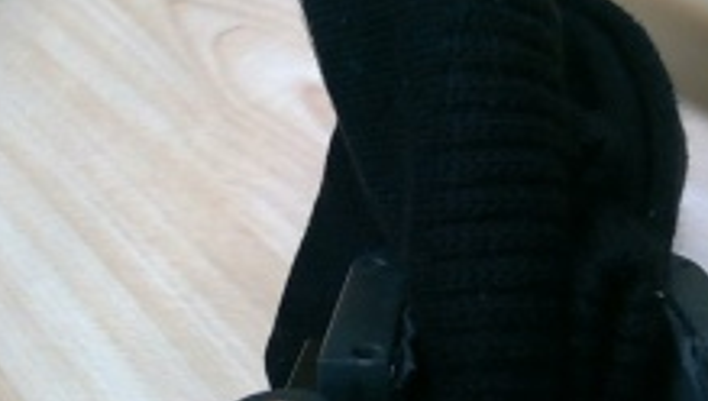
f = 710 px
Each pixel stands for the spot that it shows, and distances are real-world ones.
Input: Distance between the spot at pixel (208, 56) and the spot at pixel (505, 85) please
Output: It's about 17.1 centimetres.
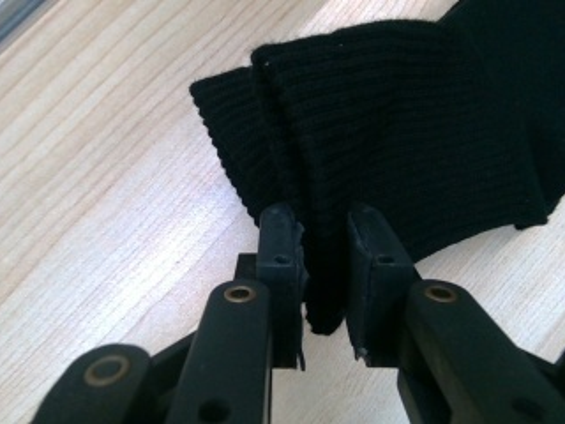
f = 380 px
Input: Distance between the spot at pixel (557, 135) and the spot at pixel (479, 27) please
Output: It's about 5.4 centimetres.
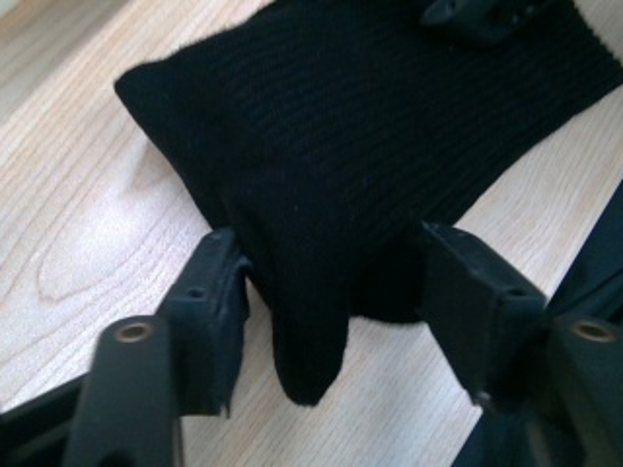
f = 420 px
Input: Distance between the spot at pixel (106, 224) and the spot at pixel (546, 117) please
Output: It's about 14.8 centimetres.
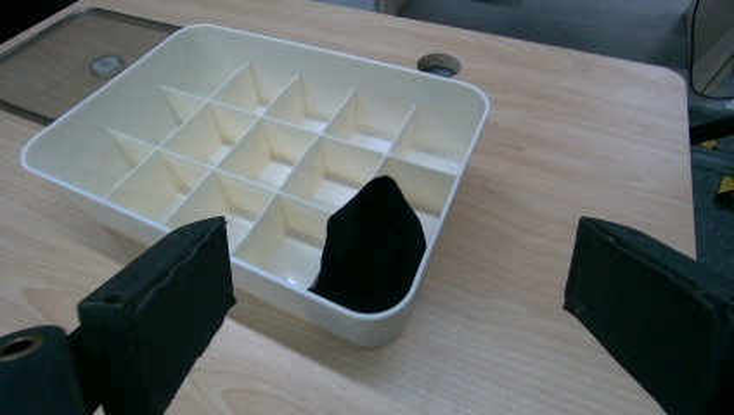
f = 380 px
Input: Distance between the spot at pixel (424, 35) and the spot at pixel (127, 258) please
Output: It's about 40.3 centimetres.
